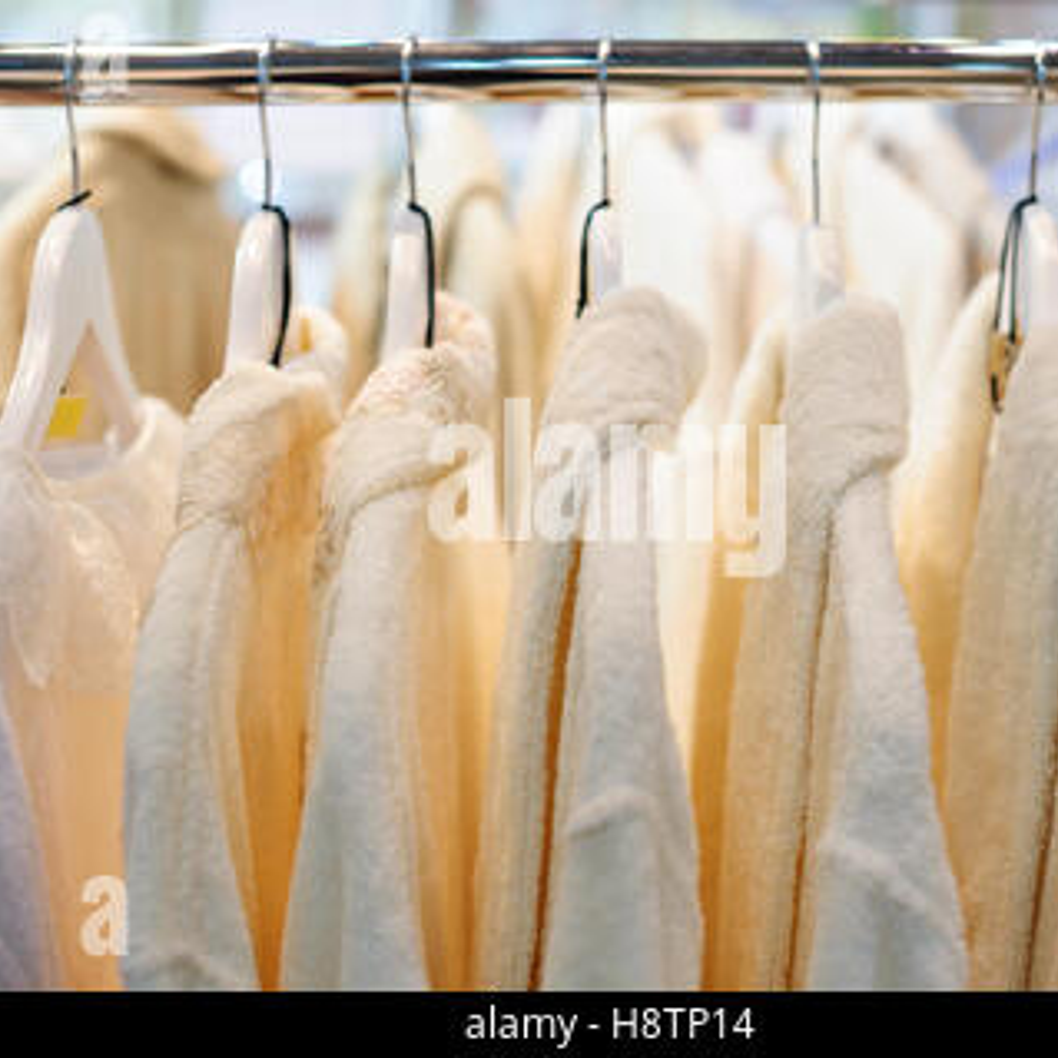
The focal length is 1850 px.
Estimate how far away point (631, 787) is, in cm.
70.1
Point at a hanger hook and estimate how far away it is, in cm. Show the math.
Pixel: (817, 124)
Edge pixels: (814, 41), (817, 223)
Apparent size = √((817 - 814)² + (223 - 41)²) = 182 px
Actual size ≈ 8.5 cm
Depth = focal length × actual size / apparent size = 1850 × 8.5 / 182 = 86.4 cm
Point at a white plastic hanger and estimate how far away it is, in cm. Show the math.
Pixel: (67, 320)
Edge pixels: (38, 446), (74, 41)
Apparent size = √((74 - 38)² + (446 - 41)²) = 407 px
Actual size ≈ 19.0 cm
Depth = focal length × actual size / apparent size = 1850 × 19.0 / 407 = 86.4 cm
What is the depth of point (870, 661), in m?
0.711
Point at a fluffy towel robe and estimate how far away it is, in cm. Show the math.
Pixel: (595, 701)
Edge pixels: (575, 986), (621, 290)
Apparent size = √((621 - 575)² + (986 - 290)²) = 698 px
Actual size ≈ 27.4 cm
Depth = focal length × actual size / apparent size = 1850 × 27.4 / 698 = 72.6 cm
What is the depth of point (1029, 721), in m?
0.768
